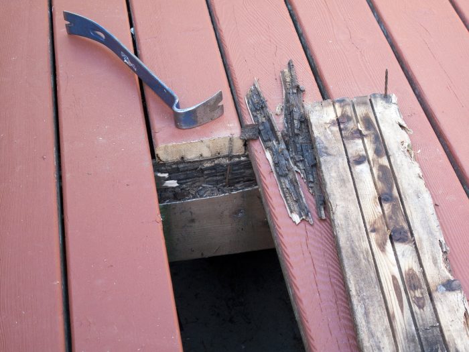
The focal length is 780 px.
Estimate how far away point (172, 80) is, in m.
1.268
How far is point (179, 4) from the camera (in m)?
1.386
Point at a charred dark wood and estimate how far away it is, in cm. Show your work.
Pixel: (300, 135)
Endpoints: (288, 63), (320, 217)
Size in the image = sqrt((320 - 288)^2 + (217 - 63)^2) = 157 px
True size: about 24.3 cm
Distance from the camera = focal length * true size / size in the image = 780 * 24.3 / 157 = 120.7 cm
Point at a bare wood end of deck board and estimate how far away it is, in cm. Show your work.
Pixel: (200, 149)
Endpoints: (155, 153), (244, 145)
Size in the image = sqrt((244 - 155)^2 + (153 - 145)^2) = 89 px
True size: about 13.8 cm
Distance from the camera = focal length * true size / size in the image = 780 * 13.8 / 89 = 120.9 cm
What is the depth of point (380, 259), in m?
1.052
